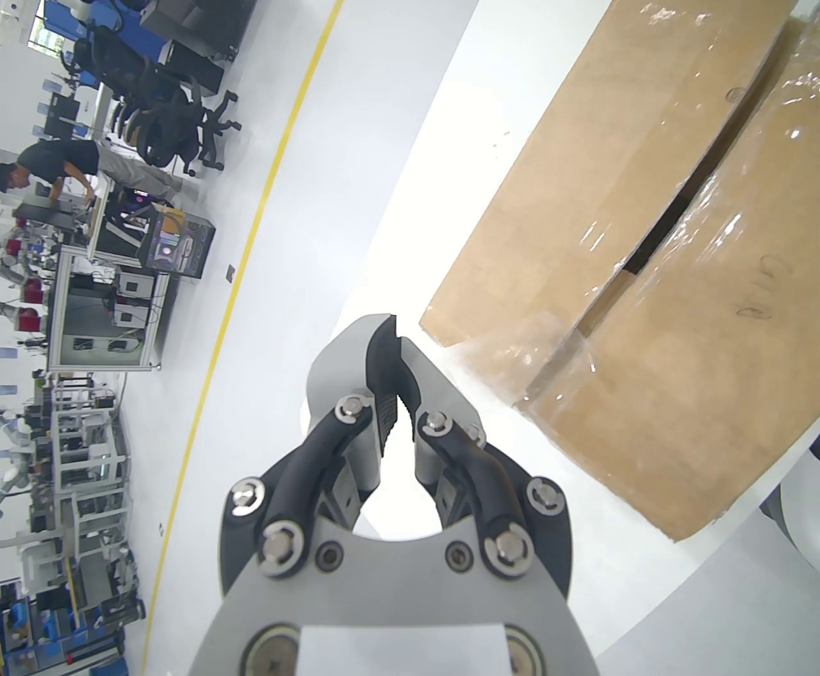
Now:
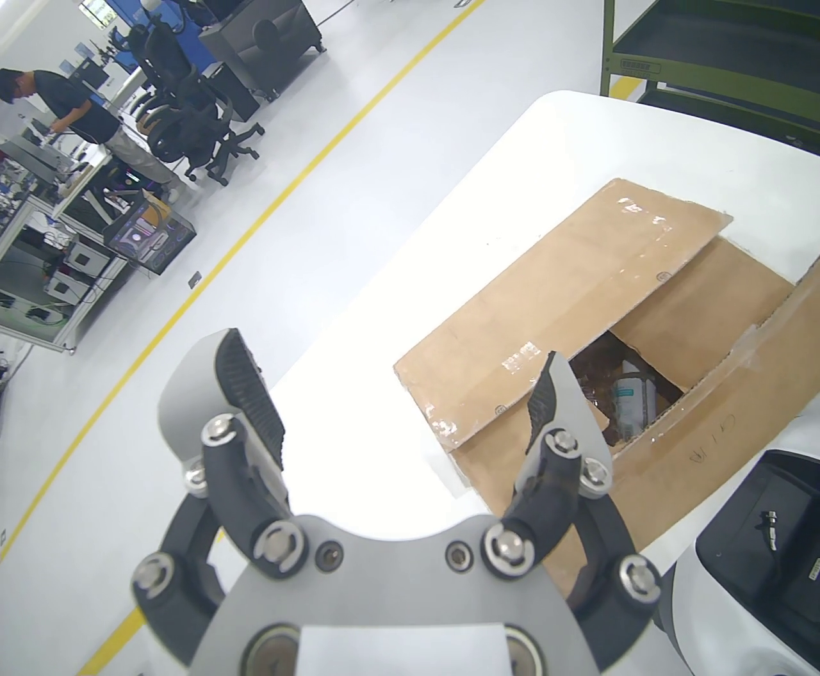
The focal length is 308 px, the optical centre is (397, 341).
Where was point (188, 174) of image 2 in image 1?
[186, 171]
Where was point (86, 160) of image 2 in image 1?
[94, 193]
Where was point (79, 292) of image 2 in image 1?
[142, 315]
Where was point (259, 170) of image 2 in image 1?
[247, 140]
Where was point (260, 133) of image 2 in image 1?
[234, 100]
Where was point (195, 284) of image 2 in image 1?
[232, 277]
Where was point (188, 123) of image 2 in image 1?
[164, 119]
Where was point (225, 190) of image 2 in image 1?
[224, 174]
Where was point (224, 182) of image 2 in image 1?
[220, 166]
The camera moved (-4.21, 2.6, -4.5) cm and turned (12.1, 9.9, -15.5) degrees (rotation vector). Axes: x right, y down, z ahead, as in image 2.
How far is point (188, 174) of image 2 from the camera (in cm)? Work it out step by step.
In image 1: (186, 171)
Lens distortion: too large to triangulate
Depth by eye ≈ 273.7 cm
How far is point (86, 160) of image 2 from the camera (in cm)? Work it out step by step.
In image 1: (94, 193)
Lens distortion: too large to triangulate
Depth by eye ≈ 211.6 cm
